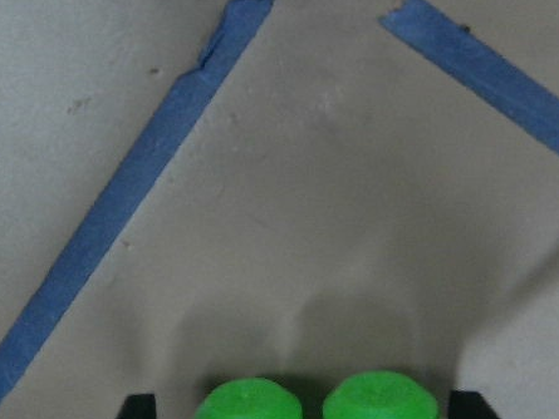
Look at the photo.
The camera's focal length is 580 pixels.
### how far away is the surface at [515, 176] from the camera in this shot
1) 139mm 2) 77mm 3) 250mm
1)

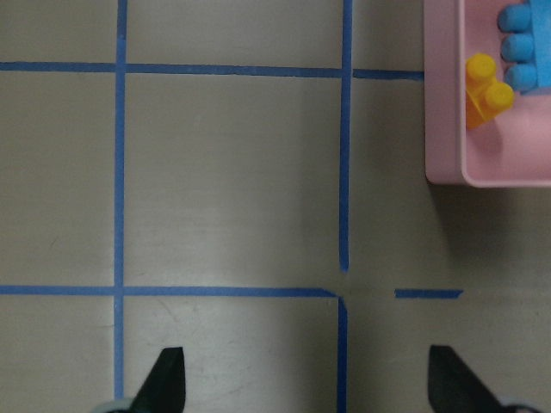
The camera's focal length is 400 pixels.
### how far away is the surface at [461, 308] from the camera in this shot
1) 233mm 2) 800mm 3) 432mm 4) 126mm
3)

